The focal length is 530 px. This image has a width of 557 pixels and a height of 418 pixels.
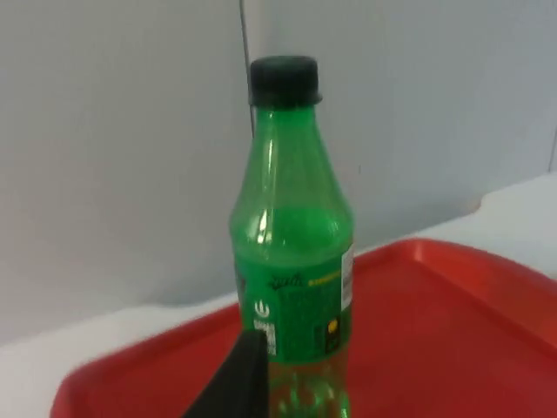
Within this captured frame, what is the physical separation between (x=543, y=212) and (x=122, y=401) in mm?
477

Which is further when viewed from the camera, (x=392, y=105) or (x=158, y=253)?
(x=392, y=105)

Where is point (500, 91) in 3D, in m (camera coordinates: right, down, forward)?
(0.230, -0.134, 0.565)

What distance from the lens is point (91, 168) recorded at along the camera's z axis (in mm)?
402

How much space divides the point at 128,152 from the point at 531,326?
1.119ft

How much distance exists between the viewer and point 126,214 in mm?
432

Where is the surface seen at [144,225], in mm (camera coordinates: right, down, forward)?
(-114, 5, 444)

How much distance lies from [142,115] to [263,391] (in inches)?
13.52

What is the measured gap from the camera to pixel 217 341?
0.423 m

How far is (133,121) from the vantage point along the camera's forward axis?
399mm

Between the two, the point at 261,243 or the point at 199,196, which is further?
the point at 199,196

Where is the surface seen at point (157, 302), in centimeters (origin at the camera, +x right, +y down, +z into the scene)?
(-11.2, 7.6, 48.4)

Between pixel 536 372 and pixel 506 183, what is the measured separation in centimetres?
31.0

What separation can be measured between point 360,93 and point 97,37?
0.756ft

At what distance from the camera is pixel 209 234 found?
0.477m

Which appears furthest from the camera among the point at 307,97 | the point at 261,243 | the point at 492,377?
the point at 492,377

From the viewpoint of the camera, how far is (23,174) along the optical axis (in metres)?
0.381

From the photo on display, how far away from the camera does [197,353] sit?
413 mm

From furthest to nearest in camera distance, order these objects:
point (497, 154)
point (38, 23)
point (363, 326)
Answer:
point (497, 154)
point (363, 326)
point (38, 23)

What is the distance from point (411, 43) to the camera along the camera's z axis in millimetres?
483

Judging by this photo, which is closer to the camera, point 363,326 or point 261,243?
point 261,243

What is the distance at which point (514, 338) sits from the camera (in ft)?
1.365

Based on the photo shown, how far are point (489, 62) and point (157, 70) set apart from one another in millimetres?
336
